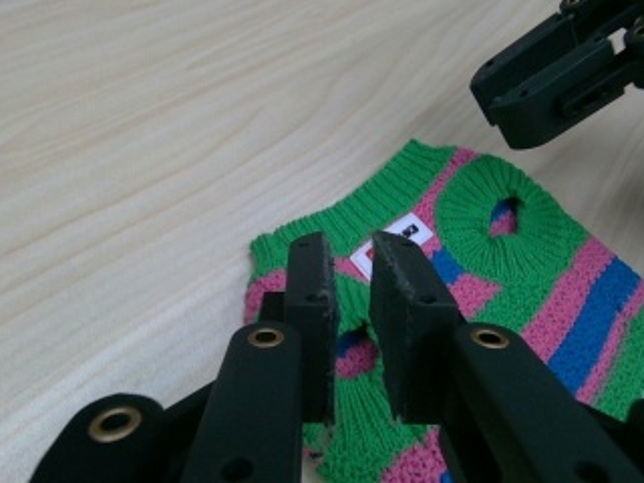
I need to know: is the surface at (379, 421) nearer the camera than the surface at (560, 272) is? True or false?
True
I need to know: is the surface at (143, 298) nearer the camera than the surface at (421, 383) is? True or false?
False
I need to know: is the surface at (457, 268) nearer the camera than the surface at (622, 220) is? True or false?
True
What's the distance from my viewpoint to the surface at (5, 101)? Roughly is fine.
20cm
